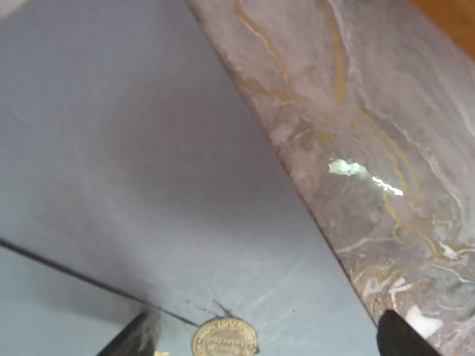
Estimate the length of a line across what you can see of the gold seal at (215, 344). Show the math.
Real span ≈ 2.6 cm
Edges: (191, 344), (257, 344)
Span in pixels = 257 − 191 = 66 px
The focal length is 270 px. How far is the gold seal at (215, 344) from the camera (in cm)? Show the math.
Depth = focal length × real span / span in pixels = 270 × 2.6 / 66 = 10.6 cm
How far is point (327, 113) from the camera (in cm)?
8.0
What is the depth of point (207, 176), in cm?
8.2
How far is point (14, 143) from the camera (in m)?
0.071
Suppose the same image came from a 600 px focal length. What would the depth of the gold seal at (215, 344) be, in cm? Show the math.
Depth = focal length × real span / span in pixels = 600 × 2.6 / 66 = 23.6 cm
